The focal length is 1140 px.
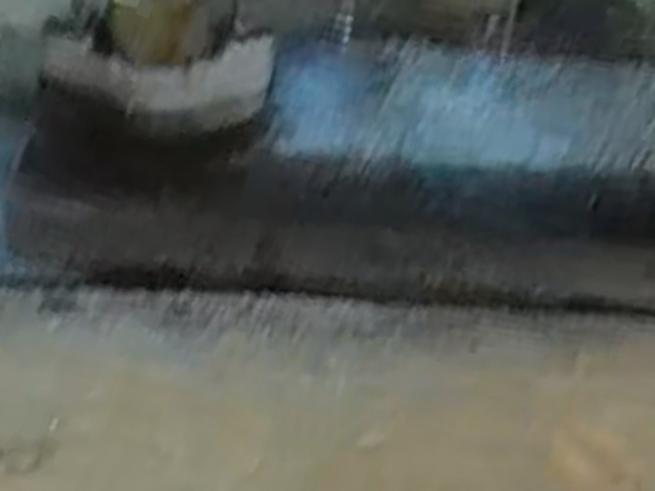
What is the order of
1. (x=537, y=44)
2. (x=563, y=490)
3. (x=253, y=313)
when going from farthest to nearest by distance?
(x=537, y=44), (x=253, y=313), (x=563, y=490)

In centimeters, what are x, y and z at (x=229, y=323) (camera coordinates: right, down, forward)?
(-4.0, 3.2, 46.5)

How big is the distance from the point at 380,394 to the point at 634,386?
10.0cm

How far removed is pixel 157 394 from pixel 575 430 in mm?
157

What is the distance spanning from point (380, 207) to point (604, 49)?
20.4 cm

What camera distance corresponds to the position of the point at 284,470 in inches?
16.08

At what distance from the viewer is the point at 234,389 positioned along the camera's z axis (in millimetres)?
432

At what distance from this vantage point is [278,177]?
499mm

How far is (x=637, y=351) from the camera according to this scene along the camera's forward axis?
0.474 m

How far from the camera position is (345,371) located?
444 millimetres

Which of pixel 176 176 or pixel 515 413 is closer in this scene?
pixel 515 413

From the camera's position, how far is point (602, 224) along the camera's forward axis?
0.512m

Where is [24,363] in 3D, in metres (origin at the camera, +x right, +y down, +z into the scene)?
(-0.119, 0.046, 0.436)

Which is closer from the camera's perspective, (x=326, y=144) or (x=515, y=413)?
(x=515, y=413)

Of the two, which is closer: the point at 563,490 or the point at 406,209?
the point at 563,490

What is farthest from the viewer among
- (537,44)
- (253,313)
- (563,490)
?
(537,44)

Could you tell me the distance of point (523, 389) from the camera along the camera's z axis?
442mm

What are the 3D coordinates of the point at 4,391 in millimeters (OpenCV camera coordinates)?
(-124, 56, 423)

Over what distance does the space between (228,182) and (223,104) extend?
39mm

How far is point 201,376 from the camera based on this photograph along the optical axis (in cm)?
43.5

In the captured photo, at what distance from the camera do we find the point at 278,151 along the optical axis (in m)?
0.511

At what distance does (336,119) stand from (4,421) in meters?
0.215

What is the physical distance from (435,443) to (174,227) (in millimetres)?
146
